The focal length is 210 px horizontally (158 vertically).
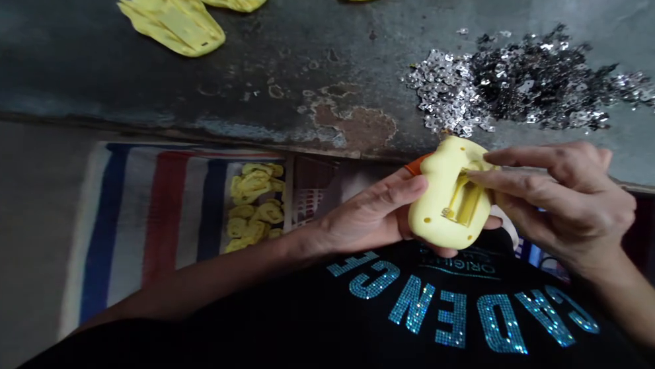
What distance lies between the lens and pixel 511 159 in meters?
0.109

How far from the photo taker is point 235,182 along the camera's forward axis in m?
1.080

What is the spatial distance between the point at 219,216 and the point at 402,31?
1.057 meters

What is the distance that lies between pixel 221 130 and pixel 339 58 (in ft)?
0.553

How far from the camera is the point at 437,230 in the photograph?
125 millimetres

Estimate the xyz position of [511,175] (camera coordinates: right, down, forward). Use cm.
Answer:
(11.1, -0.6, 10.4)

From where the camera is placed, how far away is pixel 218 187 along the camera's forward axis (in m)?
1.069

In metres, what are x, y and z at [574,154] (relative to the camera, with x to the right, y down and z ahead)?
(0.136, -0.022, 0.080)

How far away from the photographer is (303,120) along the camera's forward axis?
260 millimetres

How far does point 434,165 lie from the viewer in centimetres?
13.9

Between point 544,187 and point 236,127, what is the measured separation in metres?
0.303

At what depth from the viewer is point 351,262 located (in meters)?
0.171

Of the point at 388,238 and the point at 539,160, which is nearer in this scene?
the point at 539,160

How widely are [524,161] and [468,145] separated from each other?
0.050 m

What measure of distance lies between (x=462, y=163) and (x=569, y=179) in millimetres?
69

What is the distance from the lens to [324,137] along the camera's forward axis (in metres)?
0.251

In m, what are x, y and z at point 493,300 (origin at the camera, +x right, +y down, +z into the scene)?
(0.104, 0.103, 0.116)

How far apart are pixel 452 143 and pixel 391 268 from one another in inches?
5.29

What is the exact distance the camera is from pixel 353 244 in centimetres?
19.0
